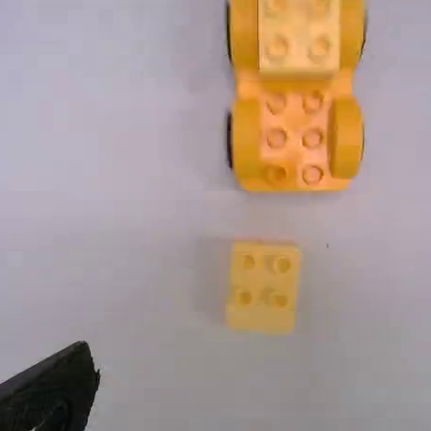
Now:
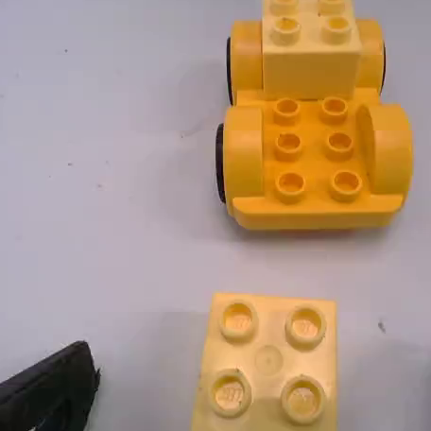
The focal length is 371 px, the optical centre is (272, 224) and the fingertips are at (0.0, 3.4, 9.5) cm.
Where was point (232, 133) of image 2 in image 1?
[239, 132]
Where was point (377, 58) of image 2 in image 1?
[356, 37]
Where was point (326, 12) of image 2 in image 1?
[314, 19]
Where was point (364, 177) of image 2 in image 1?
[327, 165]
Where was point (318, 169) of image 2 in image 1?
[297, 156]
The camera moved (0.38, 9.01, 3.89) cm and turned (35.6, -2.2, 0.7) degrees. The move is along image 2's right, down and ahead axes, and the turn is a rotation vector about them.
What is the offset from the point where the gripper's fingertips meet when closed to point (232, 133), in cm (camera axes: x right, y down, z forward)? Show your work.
Same point in image 1: (239, 132)
Lens distortion: small
With the camera's turn undone = (239, 132) rotated by (-35.6, 2.2, -0.7) degrees = (253, 372)
Parallax in y = 372 - 133 = 239 px
Pixels from centre = 372 - 224 = 148 px
Depth = (focal length * move down - pixels from centre * move ahead) / parallax = (371 * 9.01 - 148 * 3.89) / 239 = (3342.71 - 575.72) / 239 = 2766.99 / 239 = 11.6 cm
Right of the camera = (x - centre x) * depth / focal length = (232 - 272) * 11.6 / 371 = -1.3 cm
Down from the camera = (y - centre y) * depth / focal length = (133 - 224) * 11.6 / 371 = -2.8 cm
Offset = (right, down, depth) - fingertips = (-1.3, -2.8, 11.6) - (0.0, 3.4, 9.5) = (-1.3, -6.2, 2.1) cm
Between the fingers? no
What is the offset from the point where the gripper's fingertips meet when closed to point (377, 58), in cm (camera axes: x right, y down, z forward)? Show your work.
Same point in image 1: (356, 37)
Lens distortion: small
With the camera's turn undone = (356, 37) rotated by (-35.6, 2.2, -0.7) degrees = (362, 280)
Parallax in y = 280 - 58 = 222 px
Pixels from centre = 280 - 224 = 56 px
Depth = (focal length * move down - pixels from centre * move ahead) / parallax = (371 * 9.01 - 56 * 3.89) / 222 = (3342.71 - 217.84) / 222 = 3124.87 / 222 = 14.1 cm
Right of the camera = (x - centre x) * depth / focal length = (377 - 272) * 14.1 / 371 = 4.0 cm
Down from the camera = (y - centre y) * depth / focal length = (58 - 224) * 14.1 / 371 = -6.3 cm
Offset = (right, down, depth) - fingertips = (4.0, -6.3, 14.1) - (0.0, 3.4, 9.5) = (4.0, -9.7, 4.6) cm
Between the fingers? no
